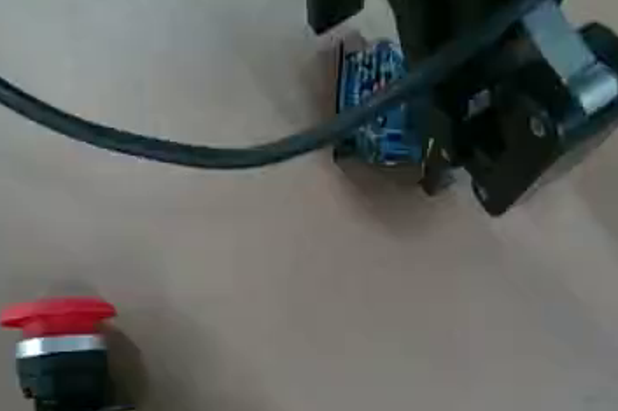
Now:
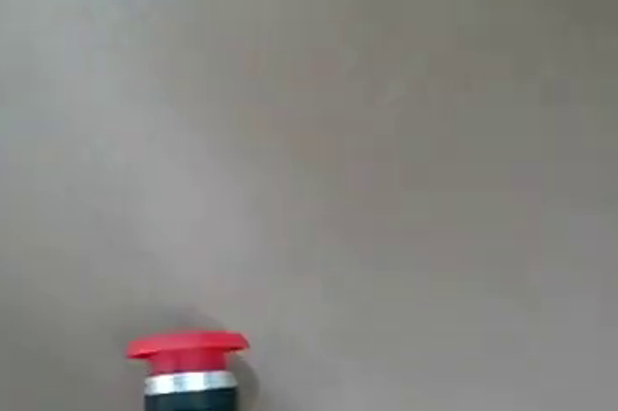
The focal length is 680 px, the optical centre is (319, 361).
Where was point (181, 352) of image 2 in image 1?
[50, 319]
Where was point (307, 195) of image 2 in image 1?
[179, 172]
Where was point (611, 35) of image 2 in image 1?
hidden
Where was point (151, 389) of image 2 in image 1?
[22, 352]
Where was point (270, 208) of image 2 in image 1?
[145, 186]
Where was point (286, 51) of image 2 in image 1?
[159, 38]
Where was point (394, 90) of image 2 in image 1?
[261, 71]
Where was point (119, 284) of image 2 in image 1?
[5, 260]
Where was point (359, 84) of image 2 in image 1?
[228, 68]
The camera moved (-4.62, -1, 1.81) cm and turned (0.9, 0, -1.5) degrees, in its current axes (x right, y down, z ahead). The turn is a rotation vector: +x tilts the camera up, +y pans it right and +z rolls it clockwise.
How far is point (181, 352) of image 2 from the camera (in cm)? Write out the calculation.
Match in image 1: (50, 319)
Lens distortion: small
With the camera's turn undone = (50, 319) rotated by (-0.9, 0, 1.5) degrees = (51, 323)
Disparity in x = 51 - 181 = -130 px
Pixels from centre = 51 - 319 = -268 px
Depth = (focal length * move right - pixels from centre * move ahead) / disparity = (680 * (-4.62) - (-268) * 1.81) / (-130) = (-3141.6 - (-485.08)) / (-130) = -2656.52 / (-130) = 20.4 cm
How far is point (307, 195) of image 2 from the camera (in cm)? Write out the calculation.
Match in image 1: (179, 172)
Lens distortion: small
With the camera's turn undone = (179, 172) rotated by (-0.9, 0, 1.5) degrees = (184, 180)
Disparity in x = 184 - 307 = -123 px
Pixels from centre = 184 - 319 = -135 px
Depth = (focal length * move right - pixels from centre * move ahead) / disparity = (680 * (-4.62) - (-135) * 1.81) / (-123) = (-3141.6 - (-244.35)) / (-123) = -2897.25 / (-123) = 23.6 cm
